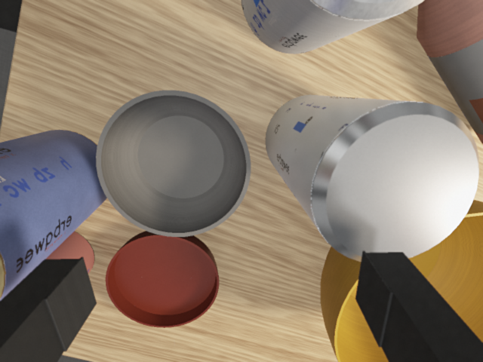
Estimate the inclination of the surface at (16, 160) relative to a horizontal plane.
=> 90°
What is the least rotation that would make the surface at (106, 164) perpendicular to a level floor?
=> 9°
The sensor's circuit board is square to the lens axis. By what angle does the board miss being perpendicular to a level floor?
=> 71°
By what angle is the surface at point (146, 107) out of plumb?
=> 26°
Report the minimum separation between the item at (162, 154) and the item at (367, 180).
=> 15 mm
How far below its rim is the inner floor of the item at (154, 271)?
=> 12 mm
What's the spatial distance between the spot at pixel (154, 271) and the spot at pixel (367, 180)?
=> 203 mm
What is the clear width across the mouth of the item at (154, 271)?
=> 90 mm
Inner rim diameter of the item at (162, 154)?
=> 93 mm
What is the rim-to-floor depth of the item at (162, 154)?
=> 29 mm
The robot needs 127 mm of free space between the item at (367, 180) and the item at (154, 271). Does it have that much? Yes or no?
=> no
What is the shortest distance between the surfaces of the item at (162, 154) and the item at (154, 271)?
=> 17 mm
